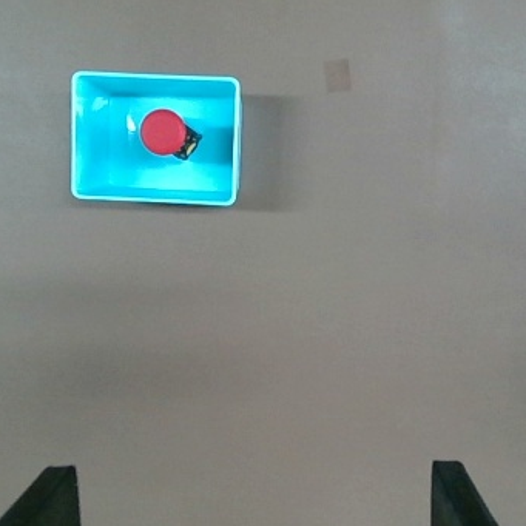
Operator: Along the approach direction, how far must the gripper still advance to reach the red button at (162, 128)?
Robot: about 35.2 centimeters
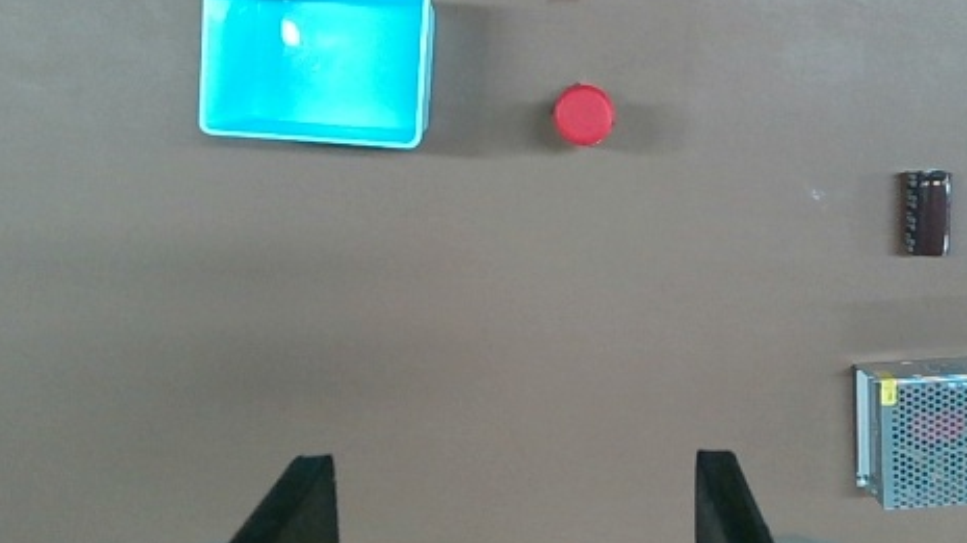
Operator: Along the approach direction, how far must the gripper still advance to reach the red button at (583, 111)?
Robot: about 36.2 centimeters
